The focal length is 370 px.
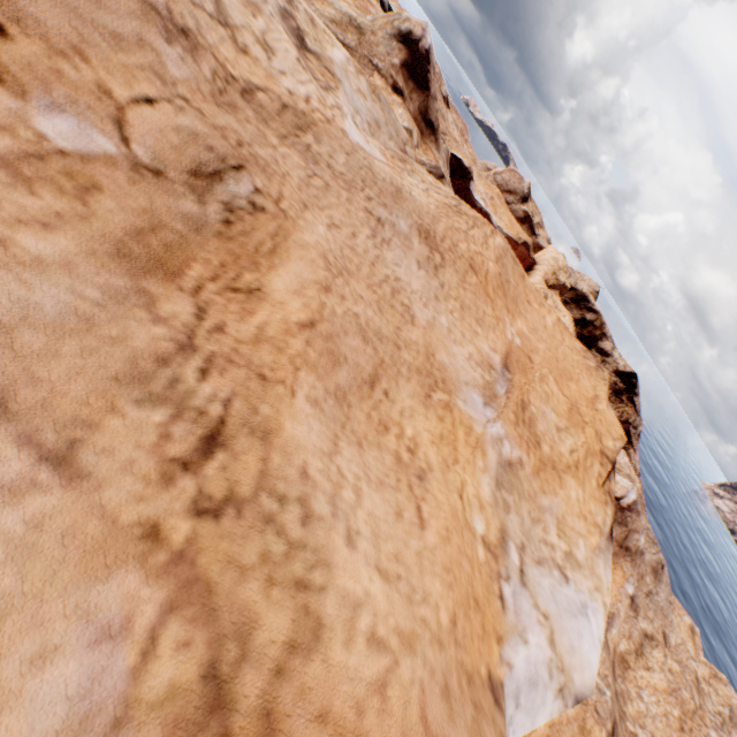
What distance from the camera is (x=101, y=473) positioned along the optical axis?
8.72 feet

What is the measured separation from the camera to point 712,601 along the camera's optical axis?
209 feet

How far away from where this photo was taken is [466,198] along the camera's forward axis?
3030 centimetres

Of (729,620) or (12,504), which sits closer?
(12,504)

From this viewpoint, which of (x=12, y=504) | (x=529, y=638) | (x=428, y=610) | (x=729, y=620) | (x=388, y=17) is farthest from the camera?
(x=729, y=620)

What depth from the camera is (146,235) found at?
392 cm

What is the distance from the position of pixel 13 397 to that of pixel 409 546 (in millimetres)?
3393

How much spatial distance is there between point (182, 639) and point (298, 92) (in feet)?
26.6

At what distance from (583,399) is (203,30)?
10.4 meters

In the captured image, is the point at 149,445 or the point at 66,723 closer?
the point at 66,723

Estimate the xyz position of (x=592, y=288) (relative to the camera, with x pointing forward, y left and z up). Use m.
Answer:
(53.19, -32.33, 11.55)

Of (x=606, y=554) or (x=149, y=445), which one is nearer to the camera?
(x=149, y=445)

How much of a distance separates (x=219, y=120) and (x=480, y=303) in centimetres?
562

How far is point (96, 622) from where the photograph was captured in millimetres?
2221

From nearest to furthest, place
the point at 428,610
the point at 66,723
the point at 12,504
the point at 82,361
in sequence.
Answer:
the point at 66,723
the point at 12,504
the point at 82,361
the point at 428,610

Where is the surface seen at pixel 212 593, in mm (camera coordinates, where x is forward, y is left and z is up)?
(2461, 1042, -1503)

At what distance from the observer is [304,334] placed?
14.6 feet

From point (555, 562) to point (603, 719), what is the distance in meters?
14.4

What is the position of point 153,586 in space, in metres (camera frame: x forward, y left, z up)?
(2.38, 1.39, -1.41)

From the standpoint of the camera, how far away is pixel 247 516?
288cm

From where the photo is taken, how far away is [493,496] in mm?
5785

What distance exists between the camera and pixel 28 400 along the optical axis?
8.38 ft

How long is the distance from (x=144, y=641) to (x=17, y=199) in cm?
350
